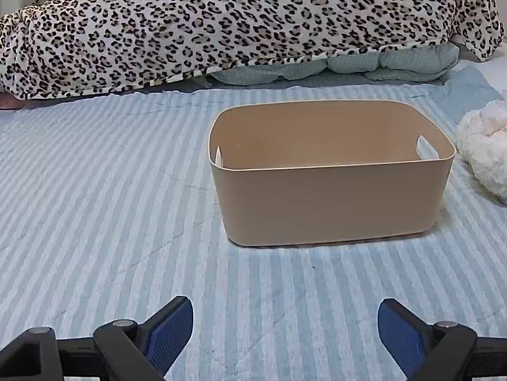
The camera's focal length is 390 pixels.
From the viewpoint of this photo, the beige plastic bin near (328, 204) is 42 centimeters away.
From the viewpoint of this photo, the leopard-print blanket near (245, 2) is 80 centimeters away.
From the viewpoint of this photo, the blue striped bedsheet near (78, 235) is 47 centimeters away.
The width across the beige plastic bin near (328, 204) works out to 27 centimeters.
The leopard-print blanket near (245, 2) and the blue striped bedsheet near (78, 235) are 64 centimeters apart.
